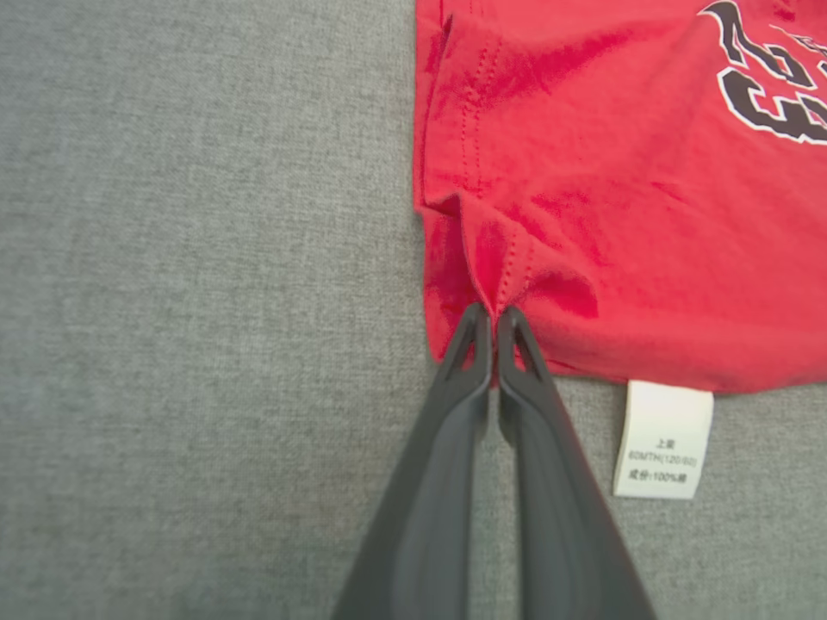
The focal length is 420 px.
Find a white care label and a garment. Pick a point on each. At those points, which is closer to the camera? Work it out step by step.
White care label: at (670, 412), depth ≈ 11.9 cm
Garment: at (716, 182), depth ≈ 16.3 cm
Compare the depths: 11.9 < 16.3
Answer: white care label
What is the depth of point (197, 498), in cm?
8.6
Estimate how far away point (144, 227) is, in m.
0.100
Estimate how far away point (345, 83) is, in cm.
13.4
